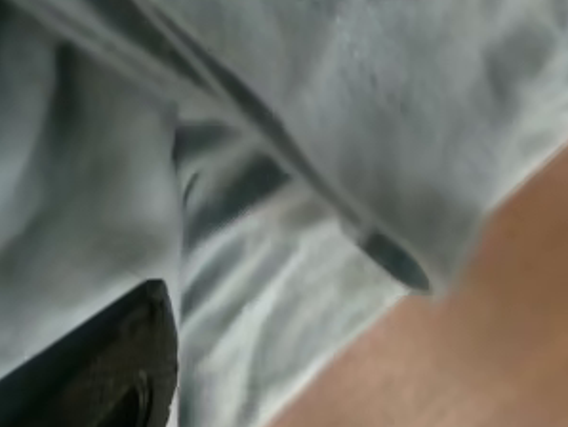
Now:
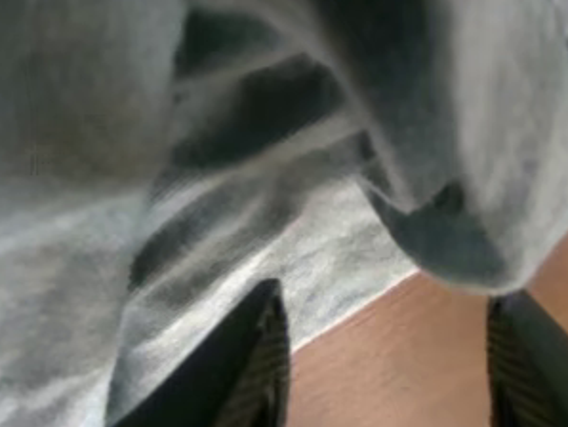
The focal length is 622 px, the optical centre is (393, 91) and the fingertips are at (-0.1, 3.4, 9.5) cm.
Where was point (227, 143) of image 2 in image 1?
[239, 203]
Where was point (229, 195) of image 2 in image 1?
[244, 242]
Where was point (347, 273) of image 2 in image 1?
[351, 296]
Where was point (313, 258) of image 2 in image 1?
[319, 286]
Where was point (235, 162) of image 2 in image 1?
[247, 217]
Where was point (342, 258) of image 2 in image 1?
[343, 284]
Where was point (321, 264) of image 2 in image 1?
[327, 290]
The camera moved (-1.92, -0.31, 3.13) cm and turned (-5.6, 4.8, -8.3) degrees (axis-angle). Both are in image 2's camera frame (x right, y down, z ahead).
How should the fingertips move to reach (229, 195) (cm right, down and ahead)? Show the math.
Match in image 1: (244, 242)
Lens distortion: small
With the camera's turn undone = (244, 242) rotated by (5.6, -4.8, 8.3) degrees = (175, 155)
Disparity in x = 175 − 229 = -54 px
Pixels from centre = 175 − 393 = -218 px
Depth = (focal length × move right − pixels from centre × move ahead) ÷ disparity = (622 × (-1.92) − (-218) × 3.13) ÷ (-54) = (-1194.24 − (-682.34)) ÷ (-54) = -511.9 ÷ (-54) = 9.5 cm
Right of the camera = (x − centre x) × depth ÷ focal length = (229 − 393) × 9.5 ÷ 622 = -2.5 cm
Down from the camera = (y − centre y) × depth ÷ focal length = (195 − 91) × 9.5 ÷ 622 = 1.6 cm
From the fingertips = (right, down, depth) − fingertips = (-2.5, 1.6, 9.5) − (-0.1, 3.4, 9.5) = (-2.4, -1.8, 0.0) cm
Between the fingers? maybe
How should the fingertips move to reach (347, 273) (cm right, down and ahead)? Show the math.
Match in image 1: (351, 296)
Lens distortion: small
With the camera's turn undone = (351, 296) rotated by (5.6, -4.8, 8.3) degrees = (276, 221)
Disparity in x = 276 − 347 = -71 px
Pixels from centre = 276 − 393 = -117 px
Depth = (focal length × move right − pixels from centre × move ahead) ÷ disparity = (622 × (-1.92) − (-117) × 3.13) ÷ (-71) = (-1194.24 − (-366.21)) ÷ (-71) = -828.03 ÷ (-71) = 11.7 cm
Right of the camera = (x − centre x) × depth ÷ focal length = (347 − 393) × 11.7 ÷ 622 = -0.9 cm
Down from the camera = (y − centre y) × depth ÷ focal length = (273 − 91) × 11.7 ÷ 622 = 3.4 cm
From the fingertips = (right, down, depth) − fingertips = (-0.9, 3.4, 11.7) − (-0.1, 3.4, 9.5) = (-0.8, 0.0, 2.2) cm
Between the fingers? no
